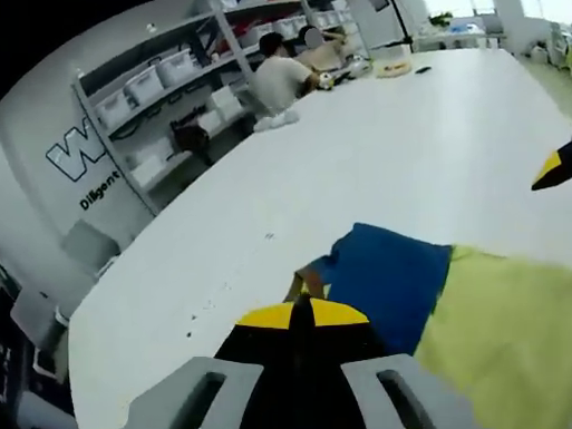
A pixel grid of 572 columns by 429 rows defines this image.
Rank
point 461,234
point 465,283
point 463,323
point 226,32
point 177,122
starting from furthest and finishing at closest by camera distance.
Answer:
point 177,122
point 226,32
point 461,234
point 465,283
point 463,323

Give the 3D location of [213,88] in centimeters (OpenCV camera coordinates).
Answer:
(-90.4, -150.2, 248.1)

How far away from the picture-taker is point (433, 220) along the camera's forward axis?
11.37 inches

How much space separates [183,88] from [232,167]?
2.142m

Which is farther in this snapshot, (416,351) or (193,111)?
(193,111)

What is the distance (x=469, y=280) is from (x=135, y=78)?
2175 mm

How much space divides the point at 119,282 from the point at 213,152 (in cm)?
213.6

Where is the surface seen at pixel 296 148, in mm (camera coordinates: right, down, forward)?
(29, -195, 684)

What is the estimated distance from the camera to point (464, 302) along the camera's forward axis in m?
0.187

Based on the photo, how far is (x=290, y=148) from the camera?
0.704m

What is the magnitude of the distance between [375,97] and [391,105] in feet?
0.493

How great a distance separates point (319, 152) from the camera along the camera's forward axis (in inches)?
23.71

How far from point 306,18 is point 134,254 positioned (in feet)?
11.379

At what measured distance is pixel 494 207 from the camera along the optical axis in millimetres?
239

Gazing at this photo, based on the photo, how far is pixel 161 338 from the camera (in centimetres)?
34.4

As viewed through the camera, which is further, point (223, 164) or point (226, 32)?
point (226, 32)

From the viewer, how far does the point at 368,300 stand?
0.802 ft

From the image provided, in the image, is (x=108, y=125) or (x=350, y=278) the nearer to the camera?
(x=350, y=278)

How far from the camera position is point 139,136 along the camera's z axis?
2.007 m

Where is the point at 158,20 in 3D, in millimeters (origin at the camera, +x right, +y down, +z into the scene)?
(-1523, -2156, 1713)

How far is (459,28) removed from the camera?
169.9cm

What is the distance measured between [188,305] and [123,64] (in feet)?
7.612

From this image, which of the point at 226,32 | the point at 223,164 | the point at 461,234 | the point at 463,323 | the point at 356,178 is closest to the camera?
the point at 463,323
